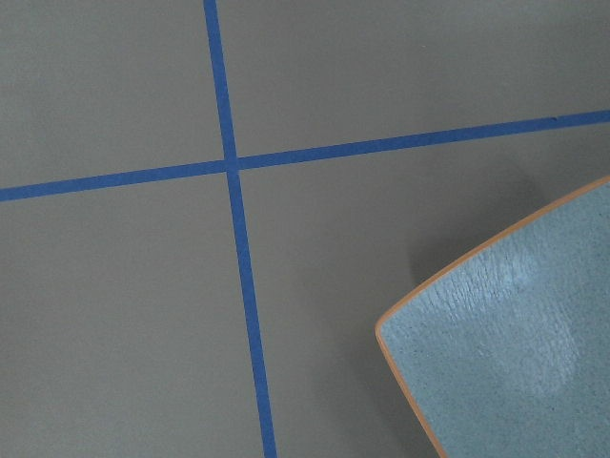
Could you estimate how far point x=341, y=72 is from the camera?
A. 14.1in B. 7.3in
A. 14.1in
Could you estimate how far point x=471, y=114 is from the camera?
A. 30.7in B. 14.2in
B. 14.2in
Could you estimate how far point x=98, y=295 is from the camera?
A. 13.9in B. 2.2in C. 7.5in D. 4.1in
A. 13.9in
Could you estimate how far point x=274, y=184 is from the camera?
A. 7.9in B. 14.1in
B. 14.1in
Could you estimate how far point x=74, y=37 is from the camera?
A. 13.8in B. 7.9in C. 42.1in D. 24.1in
A. 13.8in
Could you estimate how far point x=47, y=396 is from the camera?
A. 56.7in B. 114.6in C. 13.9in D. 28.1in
C. 13.9in
